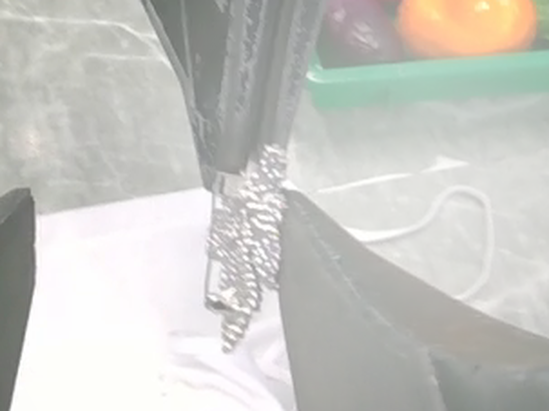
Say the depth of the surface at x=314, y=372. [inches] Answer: The depth is 4.4 inches.
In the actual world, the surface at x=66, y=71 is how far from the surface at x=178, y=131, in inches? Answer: Looks like 4.0 inches.
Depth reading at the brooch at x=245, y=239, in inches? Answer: It's 5.7 inches away.
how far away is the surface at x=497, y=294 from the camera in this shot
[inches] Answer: Depth: 18.1 inches.
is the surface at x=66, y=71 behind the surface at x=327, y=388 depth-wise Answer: yes
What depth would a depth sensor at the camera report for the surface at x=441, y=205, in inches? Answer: That's 18.8 inches.
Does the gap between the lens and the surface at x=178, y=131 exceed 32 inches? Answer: no
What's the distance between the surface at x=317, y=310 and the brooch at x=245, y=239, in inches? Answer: Just about 1.6 inches.
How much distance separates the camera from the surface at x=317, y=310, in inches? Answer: It's roughly 4.2 inches from the lens.
